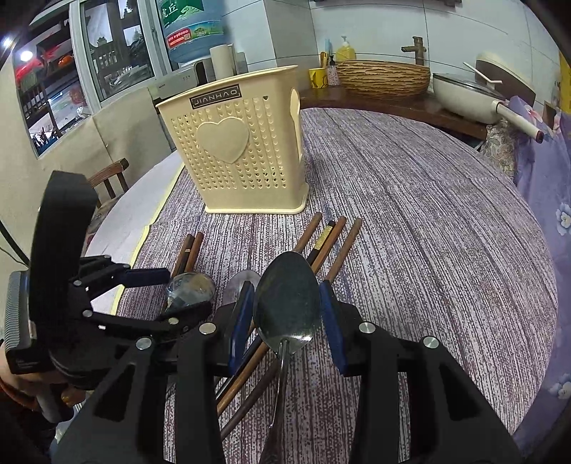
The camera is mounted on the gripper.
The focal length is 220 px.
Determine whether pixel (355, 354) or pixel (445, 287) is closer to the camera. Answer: pixel (355, 354)
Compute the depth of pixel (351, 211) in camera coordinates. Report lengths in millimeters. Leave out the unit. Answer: 236
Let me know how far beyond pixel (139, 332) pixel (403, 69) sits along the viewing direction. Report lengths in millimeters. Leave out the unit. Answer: 383
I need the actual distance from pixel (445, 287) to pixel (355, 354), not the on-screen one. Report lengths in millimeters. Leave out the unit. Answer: 142
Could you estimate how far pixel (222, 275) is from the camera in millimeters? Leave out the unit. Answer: 202
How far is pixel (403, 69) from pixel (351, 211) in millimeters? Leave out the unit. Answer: 636
